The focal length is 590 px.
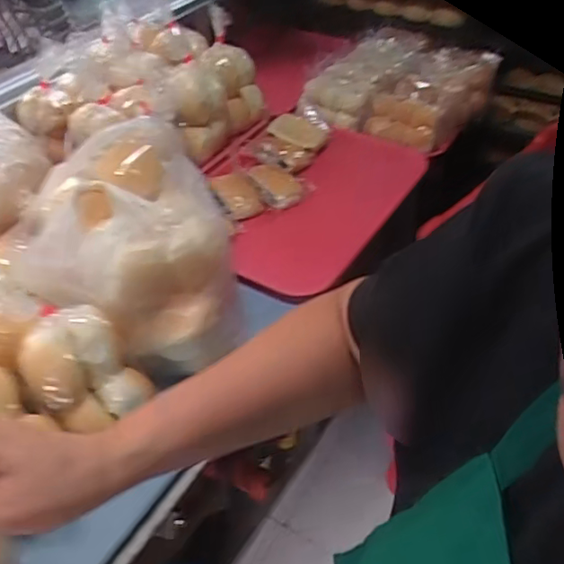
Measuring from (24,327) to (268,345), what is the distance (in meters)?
0.283

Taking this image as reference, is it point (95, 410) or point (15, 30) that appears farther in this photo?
point (15, 30)

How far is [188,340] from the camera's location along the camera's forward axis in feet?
2.170

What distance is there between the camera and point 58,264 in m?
0.599

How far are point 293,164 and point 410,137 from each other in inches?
8.68

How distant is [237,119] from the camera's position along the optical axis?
1086mm

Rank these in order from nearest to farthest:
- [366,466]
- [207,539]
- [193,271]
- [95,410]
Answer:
[95,410] < [193,271] < [207,539] < [366,466]

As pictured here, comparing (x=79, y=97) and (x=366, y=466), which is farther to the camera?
(x=366, y=466)

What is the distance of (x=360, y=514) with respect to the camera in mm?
1350

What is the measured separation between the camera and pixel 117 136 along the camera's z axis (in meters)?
0.746

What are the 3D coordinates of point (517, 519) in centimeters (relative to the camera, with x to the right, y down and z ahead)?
(9.6, 9.7, 24.2)

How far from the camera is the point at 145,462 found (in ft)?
1.140

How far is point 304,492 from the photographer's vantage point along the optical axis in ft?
4.342

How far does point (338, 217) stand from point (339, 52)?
0.448 m

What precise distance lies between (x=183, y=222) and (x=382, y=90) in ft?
2.105

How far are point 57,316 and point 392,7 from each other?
127.3cm

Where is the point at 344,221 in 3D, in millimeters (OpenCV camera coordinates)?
(104, -101, 985)

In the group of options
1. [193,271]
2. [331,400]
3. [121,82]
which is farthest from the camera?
[121,82]

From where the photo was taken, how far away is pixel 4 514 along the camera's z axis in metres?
0.305

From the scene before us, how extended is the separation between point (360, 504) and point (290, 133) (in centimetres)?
84.4

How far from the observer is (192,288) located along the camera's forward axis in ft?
2.175

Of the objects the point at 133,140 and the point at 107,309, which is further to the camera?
the point at 133,140

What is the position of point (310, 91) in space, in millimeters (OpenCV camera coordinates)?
(54, -365, 1131)
